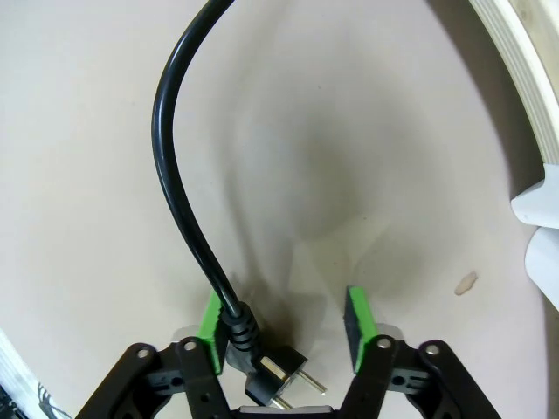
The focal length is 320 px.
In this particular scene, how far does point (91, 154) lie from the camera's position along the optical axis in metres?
0.152

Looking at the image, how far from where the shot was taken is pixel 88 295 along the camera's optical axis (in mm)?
175

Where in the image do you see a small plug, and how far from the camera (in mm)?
(276, 370), 136 mm

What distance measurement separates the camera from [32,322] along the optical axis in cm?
19.0

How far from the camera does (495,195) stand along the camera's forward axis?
139mm

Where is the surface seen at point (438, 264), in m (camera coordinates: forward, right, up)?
(0.151, 0.083, -0.025)

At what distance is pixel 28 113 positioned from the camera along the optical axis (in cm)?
14.8

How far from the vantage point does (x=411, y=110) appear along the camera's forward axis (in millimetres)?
133

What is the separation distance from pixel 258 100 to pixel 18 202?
17.6 centimetres

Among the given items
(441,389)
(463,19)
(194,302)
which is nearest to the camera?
(441,389)

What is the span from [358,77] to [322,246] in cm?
8.2

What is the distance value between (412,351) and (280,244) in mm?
81

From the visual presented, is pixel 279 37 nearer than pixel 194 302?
Yes

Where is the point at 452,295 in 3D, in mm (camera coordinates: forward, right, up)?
(155, 95, -44)

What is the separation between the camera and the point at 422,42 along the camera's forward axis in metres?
0.124

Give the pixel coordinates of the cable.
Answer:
(175, 175)

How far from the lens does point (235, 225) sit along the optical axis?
0.155 m

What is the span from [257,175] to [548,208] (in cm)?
14.2

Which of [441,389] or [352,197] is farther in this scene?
[352,197]
